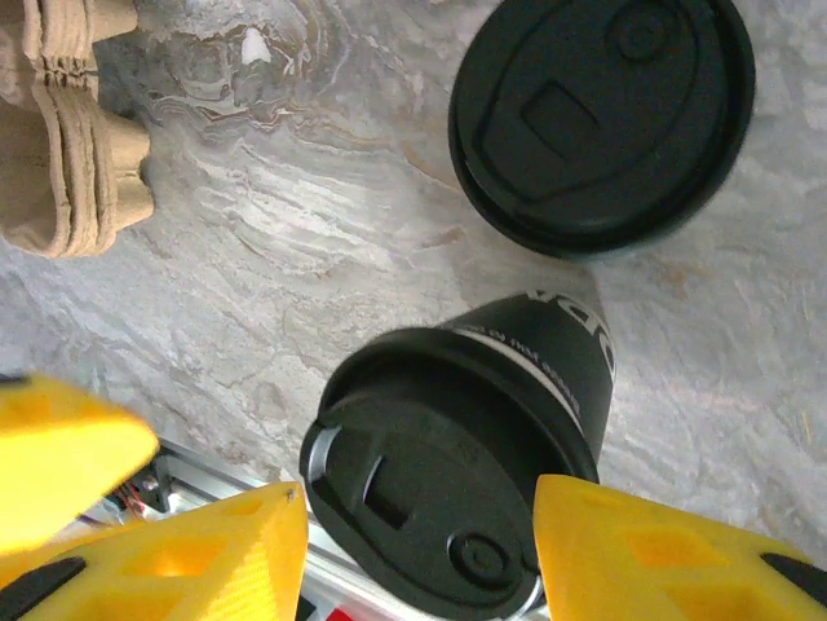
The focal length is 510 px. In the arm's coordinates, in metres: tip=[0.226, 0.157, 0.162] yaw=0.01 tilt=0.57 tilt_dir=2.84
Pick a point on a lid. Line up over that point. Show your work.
Lid: at (601, 113)
Spot straight below the gripper: (483, 434)
Error right in the image: about 0.009 m
Error up in the image: about 0.073 m
Image right, in the arm's axes = (cos(yaw), sin(yaw)) = (cos(0.01), sin(0.01)) = (1.000, 0.010)
Image up, in the arm's axes = (-sin(yaw), cos(yaw)) = (-0.010, 1.000)
Move = error right * image right + error up * image up = 0.009 * (1.000, 0.010) + 0.073 * (-0.010, 1.000) = (0.008, 0.073) m
New position = tip + move = (0.226, 0.157) + (0.008, 0.073) = (0.234, 0.230) m
Distance to move = sqrt(0.008^2 + 0.073^2) = 0.073 m
Lined up to begin with (within 0.02 m)? 0.073 >= 0.02, so no
